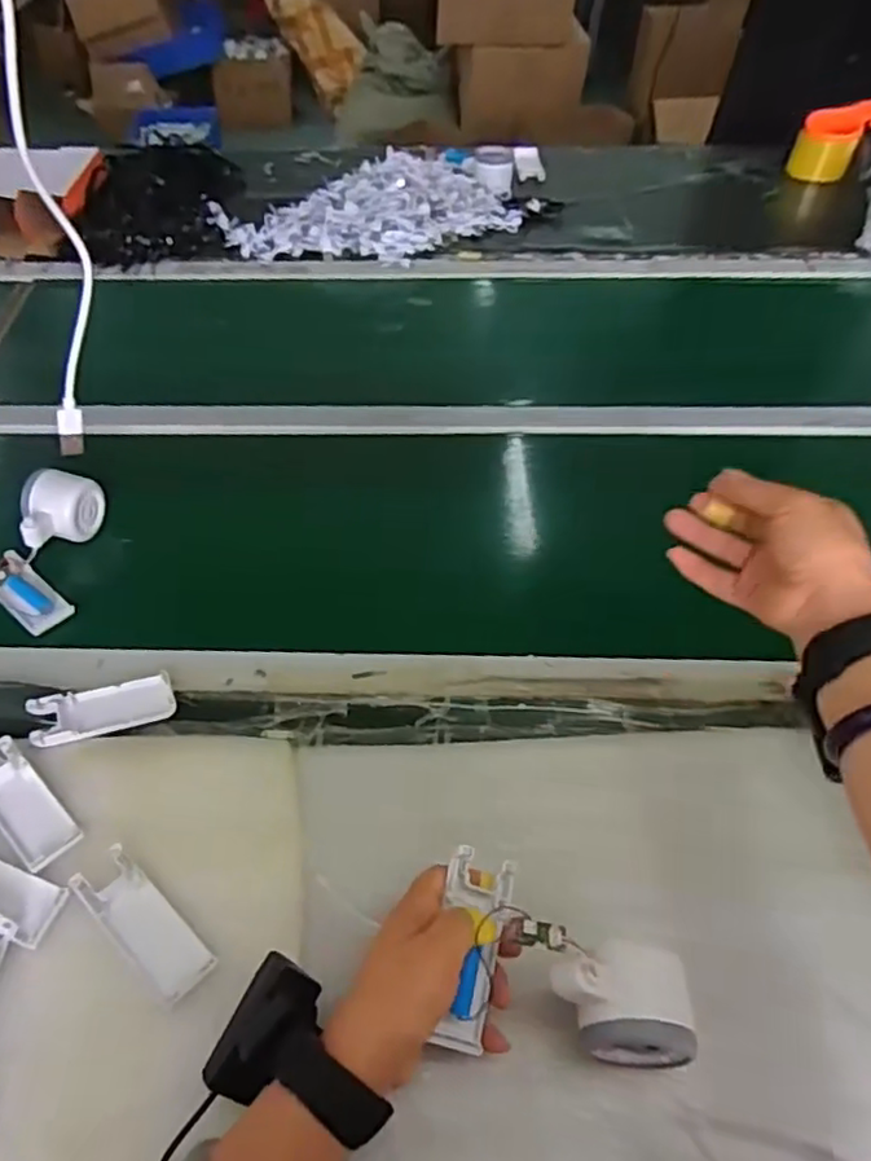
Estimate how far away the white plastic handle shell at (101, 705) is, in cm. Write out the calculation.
Endpoints: (30, 734), (177, 705)
True size ≈ 11.3 cm
Size in the image = √((177 − 30)² + (734 − 705)²) = 150 px
Focal length ≈ 760 px
Distance = focal length × true size ÷ size in the image = 760 × 11.3 ÷ 150 = 57.3 cm
